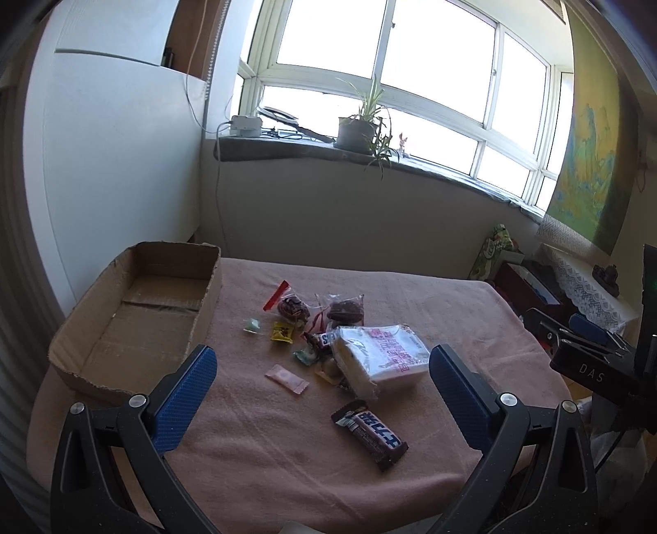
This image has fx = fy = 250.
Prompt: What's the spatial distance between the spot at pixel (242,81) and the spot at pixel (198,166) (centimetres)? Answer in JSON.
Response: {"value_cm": 80.8}

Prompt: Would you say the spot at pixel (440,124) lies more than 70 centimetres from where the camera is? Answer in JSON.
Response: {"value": true}

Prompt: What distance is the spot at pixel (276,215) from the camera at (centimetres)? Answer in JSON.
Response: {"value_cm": 83.3}

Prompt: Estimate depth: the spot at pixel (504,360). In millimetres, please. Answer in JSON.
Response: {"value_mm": 329}

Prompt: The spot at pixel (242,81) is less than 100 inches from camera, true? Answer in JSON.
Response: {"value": true}

